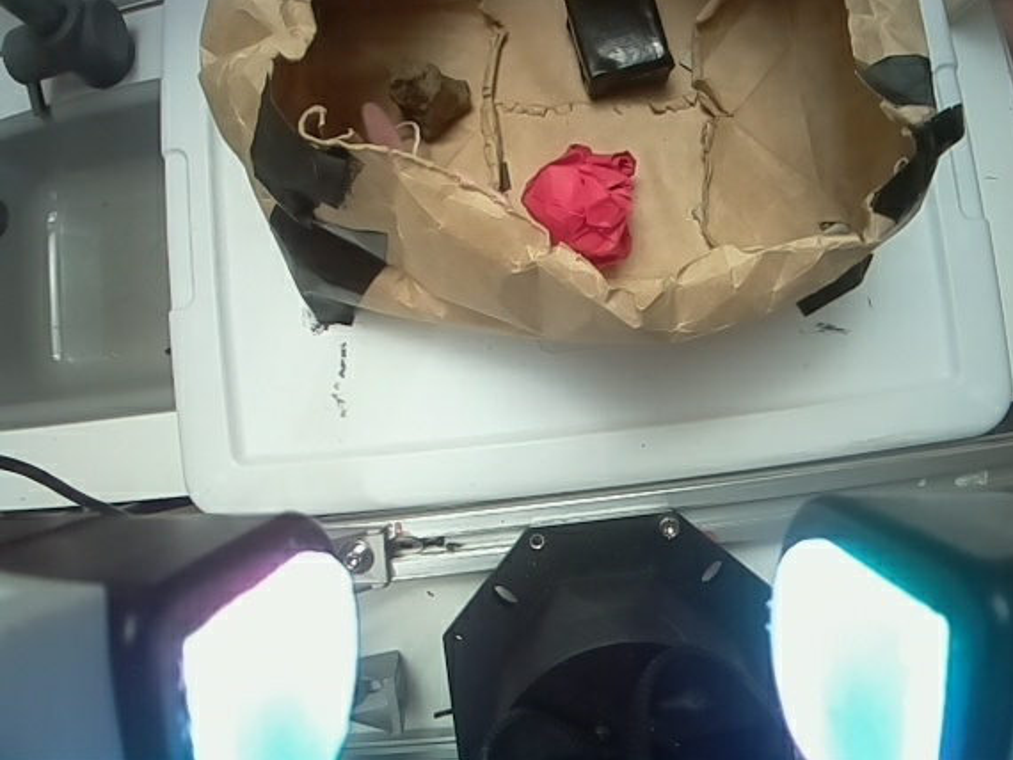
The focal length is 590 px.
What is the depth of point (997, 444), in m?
0.270
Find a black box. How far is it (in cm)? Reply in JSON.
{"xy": [619, 38], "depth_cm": 26.9}
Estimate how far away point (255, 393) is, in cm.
28.5
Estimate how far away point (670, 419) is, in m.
0.275
